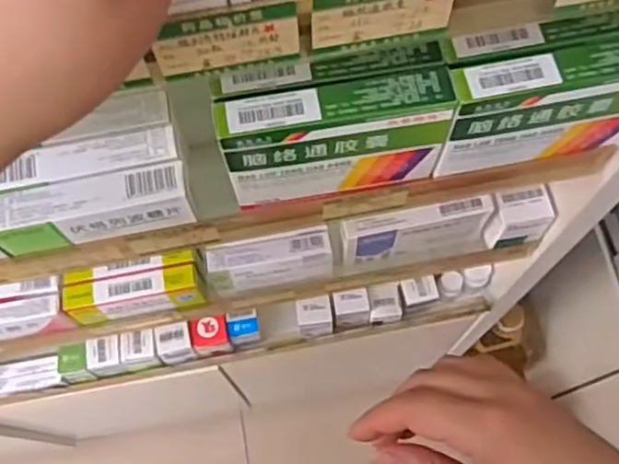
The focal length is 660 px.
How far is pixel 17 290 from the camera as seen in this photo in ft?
1.84

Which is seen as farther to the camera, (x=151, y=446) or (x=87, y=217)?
(x=151, y=446)

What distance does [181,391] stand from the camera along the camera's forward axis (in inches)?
55.53

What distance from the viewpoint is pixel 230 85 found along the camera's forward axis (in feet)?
1.19

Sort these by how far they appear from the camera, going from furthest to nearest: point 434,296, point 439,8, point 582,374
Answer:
point 582,374 > point 434,296 > point 439,8

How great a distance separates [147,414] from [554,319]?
0.83 metres

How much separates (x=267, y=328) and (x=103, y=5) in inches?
25.38

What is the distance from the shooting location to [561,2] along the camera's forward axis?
286 mm

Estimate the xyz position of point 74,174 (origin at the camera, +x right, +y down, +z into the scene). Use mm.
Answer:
(-146, -36, 408)

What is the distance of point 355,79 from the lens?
1.184ft

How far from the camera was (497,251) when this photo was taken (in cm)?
62.4

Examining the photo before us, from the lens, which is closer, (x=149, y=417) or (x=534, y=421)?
(x=534, y=421)

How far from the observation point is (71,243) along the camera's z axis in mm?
431

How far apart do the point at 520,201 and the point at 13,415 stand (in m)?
1.06

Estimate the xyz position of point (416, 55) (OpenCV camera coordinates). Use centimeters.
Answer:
(6.0, -9.8, 36.5)

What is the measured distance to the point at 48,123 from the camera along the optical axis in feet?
0.60

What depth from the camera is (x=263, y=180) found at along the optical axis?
1.336 feet

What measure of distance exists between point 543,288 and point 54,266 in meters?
0.92

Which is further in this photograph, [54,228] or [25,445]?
[25,445]

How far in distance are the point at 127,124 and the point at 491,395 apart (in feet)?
0.89

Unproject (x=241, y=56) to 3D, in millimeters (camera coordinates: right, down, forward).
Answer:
(-29, -75, 282)

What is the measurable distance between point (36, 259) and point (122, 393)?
3.229 ft

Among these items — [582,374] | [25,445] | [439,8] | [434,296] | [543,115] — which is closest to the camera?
[439,8]
